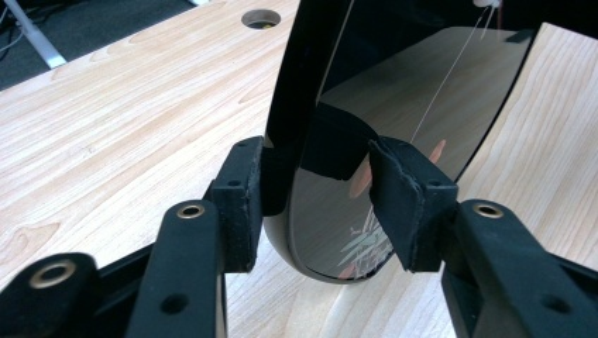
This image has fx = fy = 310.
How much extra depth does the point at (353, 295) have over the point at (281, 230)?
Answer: 8.8 centimetres
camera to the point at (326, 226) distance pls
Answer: 11.9 centimetres
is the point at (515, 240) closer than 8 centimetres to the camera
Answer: yes
